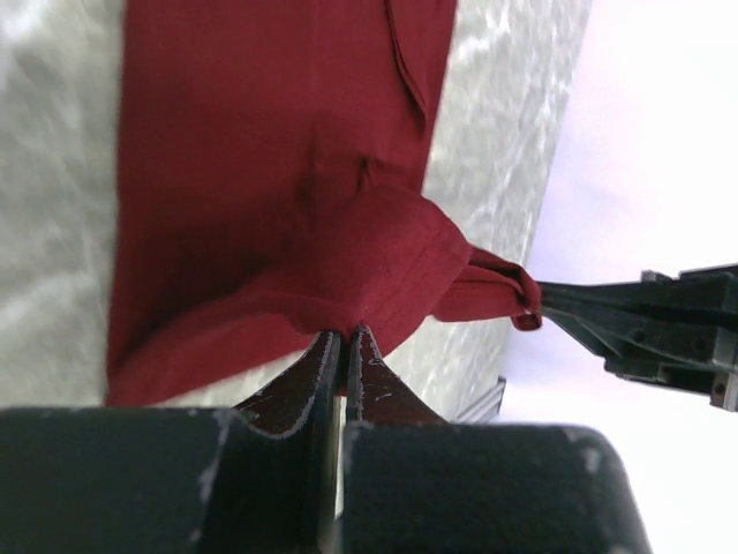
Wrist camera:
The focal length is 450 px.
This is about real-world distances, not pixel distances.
The straight-line distance between the spot at pixel (317, 319) and the spot at pixel (324, 200) is 17.0 cm.
The estimated distance from the spot at pixel (713, 158) to the spot at pixel (536, 224) is 23.4 cm.
Of the spot at pixel (505, 140) and the spot at pixel (678, 247), the more distant from the viewpoint is the spot at pixel (678, 247).
Behind the spot at pixel (713, 158), at a greater camera distance, sits the spot at pixel (506, 322), by 16.2 cm.
